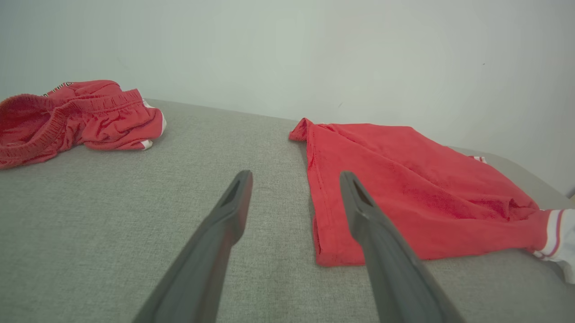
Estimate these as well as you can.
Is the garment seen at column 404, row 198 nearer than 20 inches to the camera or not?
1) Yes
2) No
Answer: 1) Yes
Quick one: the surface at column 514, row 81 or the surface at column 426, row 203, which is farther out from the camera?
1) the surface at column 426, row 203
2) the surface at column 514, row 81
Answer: 2) the surface at column 514, row 81
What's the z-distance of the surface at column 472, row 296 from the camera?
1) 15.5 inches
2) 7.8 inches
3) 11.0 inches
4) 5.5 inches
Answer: 2) 7.8 inches
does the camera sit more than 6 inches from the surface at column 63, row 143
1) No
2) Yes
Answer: 2) Yes
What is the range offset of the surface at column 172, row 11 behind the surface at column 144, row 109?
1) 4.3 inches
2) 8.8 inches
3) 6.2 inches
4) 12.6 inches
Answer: 2) 8.8 inches
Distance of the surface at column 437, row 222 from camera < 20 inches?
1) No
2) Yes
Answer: 2) Yes
